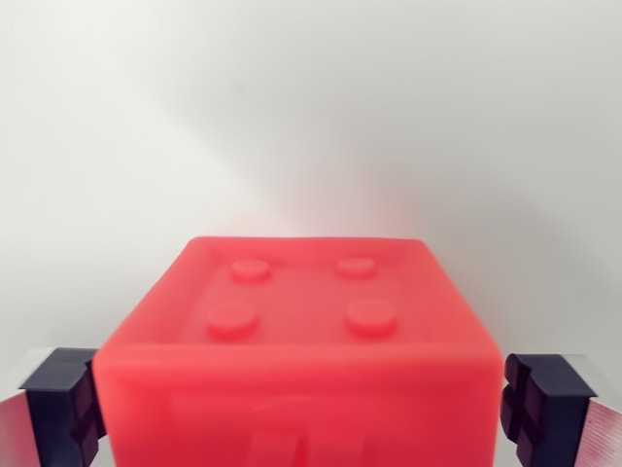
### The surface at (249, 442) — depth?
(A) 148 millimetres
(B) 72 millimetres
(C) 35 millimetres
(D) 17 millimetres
B

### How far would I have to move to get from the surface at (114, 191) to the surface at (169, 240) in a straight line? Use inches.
0.6 inches

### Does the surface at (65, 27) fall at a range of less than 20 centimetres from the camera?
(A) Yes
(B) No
A

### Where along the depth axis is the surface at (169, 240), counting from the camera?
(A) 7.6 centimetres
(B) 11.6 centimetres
B

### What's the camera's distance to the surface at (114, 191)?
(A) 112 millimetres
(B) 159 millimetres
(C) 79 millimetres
A

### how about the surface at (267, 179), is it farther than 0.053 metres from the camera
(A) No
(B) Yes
B

